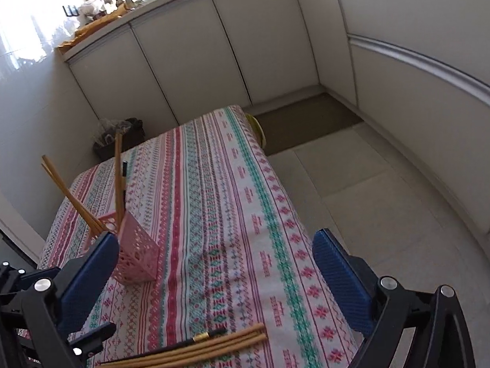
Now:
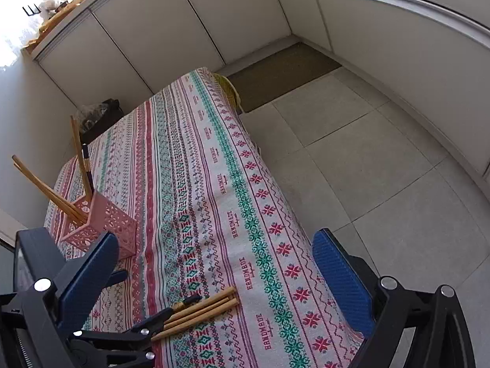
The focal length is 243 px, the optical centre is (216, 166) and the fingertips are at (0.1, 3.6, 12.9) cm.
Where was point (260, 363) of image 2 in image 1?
out of view
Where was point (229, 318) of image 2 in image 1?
[255, 352]
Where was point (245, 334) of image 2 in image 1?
[271, 367]
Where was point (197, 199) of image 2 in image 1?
[229, 235]
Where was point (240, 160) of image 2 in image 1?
[275, 204]
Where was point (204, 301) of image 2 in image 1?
[230, 335]
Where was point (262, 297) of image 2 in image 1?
[290, 334]
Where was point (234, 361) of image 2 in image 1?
out of view
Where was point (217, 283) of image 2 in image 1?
[245, 318]
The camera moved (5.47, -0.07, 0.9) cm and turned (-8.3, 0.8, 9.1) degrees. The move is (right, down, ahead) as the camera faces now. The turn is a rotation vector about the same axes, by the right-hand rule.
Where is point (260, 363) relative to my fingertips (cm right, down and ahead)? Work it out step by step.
In image 1: out of view, so can't triangulate
Depth by eye ~ 17.3 cm
Right of the camera ~ 4.3 cm
Down from the camera ~ 18.9 cm
Offset = (right, down, depth) - fingertips = (4.3, 18.9, 17.3) - (0.1, 3.6, 12.9) = (4.2, 15.3, 4.4) cm
Between the fingers? no
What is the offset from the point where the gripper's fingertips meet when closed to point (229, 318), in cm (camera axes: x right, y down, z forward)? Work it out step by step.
In image 1: (255, 352)
Lens distortion: too large to triangulate
Depth by eye ~ 22.2 cm
Right of the camera ~ 1.5 cm
Down from the camera ~ 16.2 cm
Offset = (right, down, depth) - fingertips = (1.5, 16.2, 22.2) - (0.1, 3.6, 12.9) = (1.4, 12.6, 9.3) cm
Between the fingers? no
